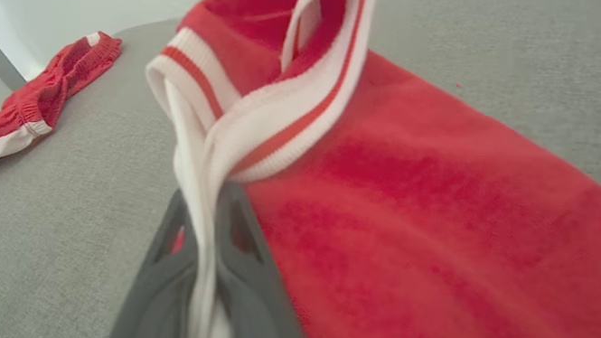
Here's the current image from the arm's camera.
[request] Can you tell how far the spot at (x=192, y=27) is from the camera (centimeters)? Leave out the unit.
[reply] 11.2
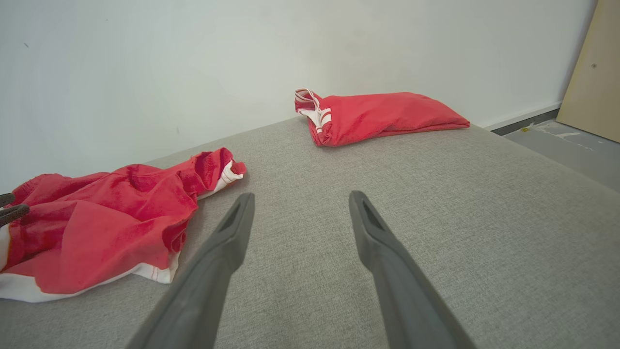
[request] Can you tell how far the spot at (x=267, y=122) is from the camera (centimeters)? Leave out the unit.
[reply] 61.2
